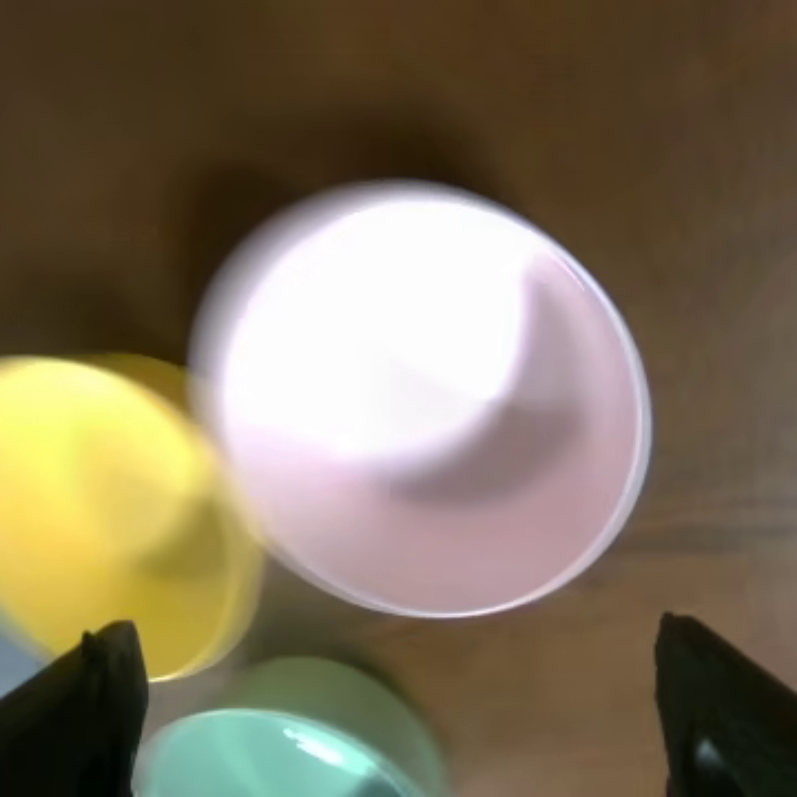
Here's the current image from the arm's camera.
Sweeping a vertical line from the image's left edge toward its right, would it reach the teal cup @ (x=280, y=751) before the pink cup @ (x=421, y=401)?
yes
Scanning this photo from top to bottom, which of the teal cup @ (x=280, y=751) or the pink cup @ (x=421, y=401) do you reach last?
the teal cup
Would the teal cup @ (x=280, y=751) have a bigger row number than the pink cup @ (x=421, y=401) in an image array where row 0 is the top?
yes
If the pink cup @ (x=421, y=401) should be pushed toward the teal cup @ (x=280, y=751), do the fingers go on its left or right side in the camera image?
right
